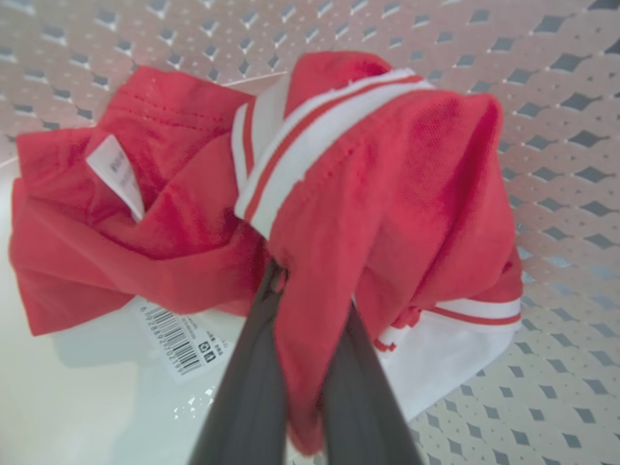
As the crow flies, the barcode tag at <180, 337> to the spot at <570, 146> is 18.0 centimetres.
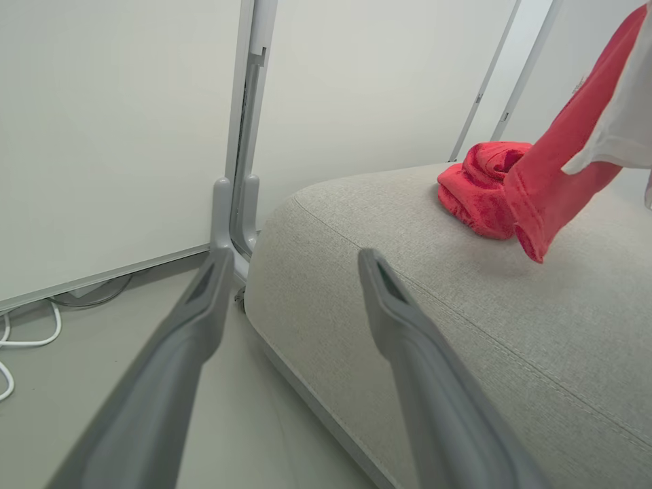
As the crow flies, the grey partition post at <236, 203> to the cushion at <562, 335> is 64.5 centimetres.
